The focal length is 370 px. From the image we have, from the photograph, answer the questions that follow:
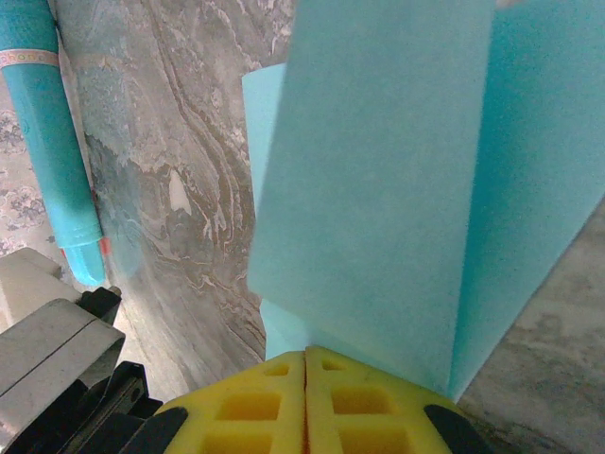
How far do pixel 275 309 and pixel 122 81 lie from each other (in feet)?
0.472

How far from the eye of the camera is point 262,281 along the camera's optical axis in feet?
0.350

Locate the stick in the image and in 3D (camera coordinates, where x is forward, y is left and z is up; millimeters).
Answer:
(47,143), at (262, 183, 60)

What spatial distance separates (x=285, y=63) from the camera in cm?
8.2

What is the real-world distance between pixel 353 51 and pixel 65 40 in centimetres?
28.0

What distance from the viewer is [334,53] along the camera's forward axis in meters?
0.069

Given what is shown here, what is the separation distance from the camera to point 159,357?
0.773 ft

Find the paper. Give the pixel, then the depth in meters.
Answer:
(398,190), 0.063 meters

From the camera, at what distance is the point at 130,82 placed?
0.551ft

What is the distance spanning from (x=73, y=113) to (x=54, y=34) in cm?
5.6

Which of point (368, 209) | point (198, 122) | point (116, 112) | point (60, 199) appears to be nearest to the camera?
point (368, 209)

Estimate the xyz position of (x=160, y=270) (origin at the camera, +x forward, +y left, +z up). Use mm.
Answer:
(193, 75, -23)

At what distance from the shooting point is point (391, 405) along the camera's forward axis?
0.066 meters

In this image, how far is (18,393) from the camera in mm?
83

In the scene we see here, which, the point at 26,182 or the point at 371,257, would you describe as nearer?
the point at 371,257

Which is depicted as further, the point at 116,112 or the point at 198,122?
the point at 116,112

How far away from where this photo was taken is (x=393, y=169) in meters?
0.063

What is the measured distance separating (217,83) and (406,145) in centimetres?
6.9

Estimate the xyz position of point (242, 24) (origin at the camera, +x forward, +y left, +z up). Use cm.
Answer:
(9.2, 1.5, 5.1)
